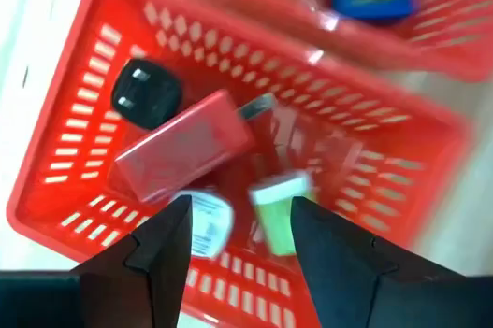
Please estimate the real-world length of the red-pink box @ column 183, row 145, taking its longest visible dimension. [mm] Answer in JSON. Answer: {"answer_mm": 55}
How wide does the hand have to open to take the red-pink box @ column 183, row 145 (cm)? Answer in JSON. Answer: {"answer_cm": 2.6}
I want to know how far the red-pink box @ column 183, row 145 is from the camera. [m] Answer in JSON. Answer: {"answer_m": 0.122}
